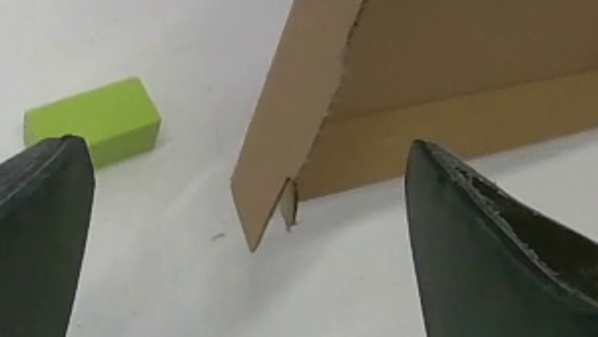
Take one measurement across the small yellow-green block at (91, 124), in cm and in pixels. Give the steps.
Real size: about 3.0 cm
Opposite edges: (82, 95), (103, 163)
Size in pixels = sqrt((103 - 82)^2 + (163 - 95)^2) = 71 px
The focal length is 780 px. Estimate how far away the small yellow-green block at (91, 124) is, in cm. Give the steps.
Distance = focal length * real size / size in pixels = 780 * 3.0 / 71 = 33.0 cm
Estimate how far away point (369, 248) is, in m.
0.34
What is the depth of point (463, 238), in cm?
10.2
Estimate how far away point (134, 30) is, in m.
0.38
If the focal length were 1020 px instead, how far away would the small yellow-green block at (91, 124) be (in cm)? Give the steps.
Distance = focal length * real size / size in pixels = 1020 * 3.0 / 71 = 43.1 cm
